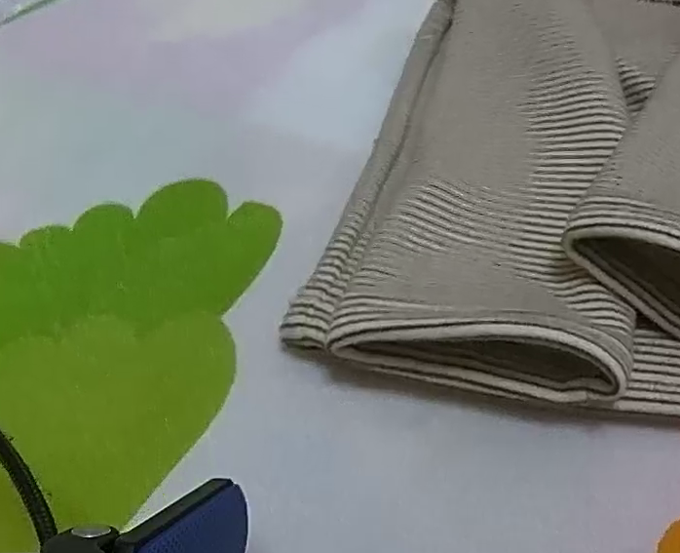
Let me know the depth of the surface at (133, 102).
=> about 34.5 cm
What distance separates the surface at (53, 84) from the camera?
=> about 36.5 cm
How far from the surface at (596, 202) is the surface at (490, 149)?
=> about 5.2 cm
